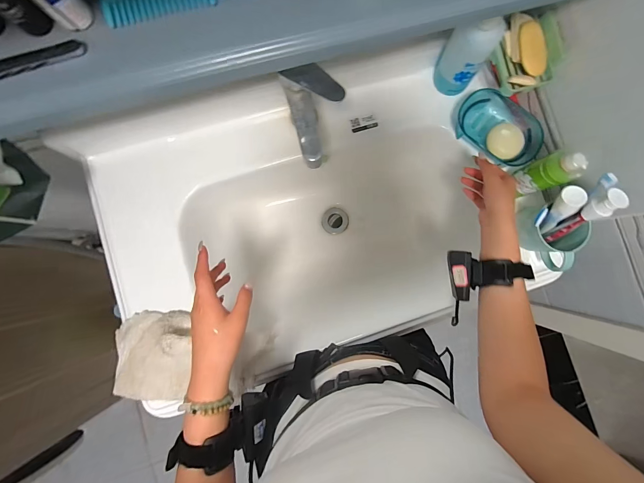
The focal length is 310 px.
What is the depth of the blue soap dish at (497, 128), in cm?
56.0
